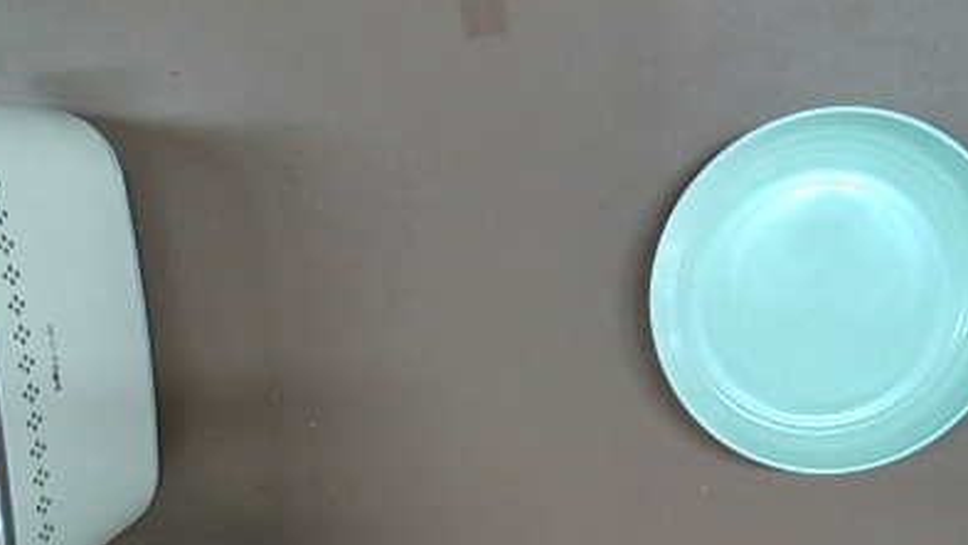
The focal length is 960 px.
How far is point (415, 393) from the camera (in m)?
0.566
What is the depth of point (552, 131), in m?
0.530
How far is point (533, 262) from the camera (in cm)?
54.6
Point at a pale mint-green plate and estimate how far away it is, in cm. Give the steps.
Location: (838, 262)
Opposite edges: (836, 107), (836, 472)
Size in pixels = 472 − 107 = 365 px
True size ≈ 19.9 cm
Depth = focal length × true size / size in pixels = 960 × 19.9 / 365 = 52.3 cm
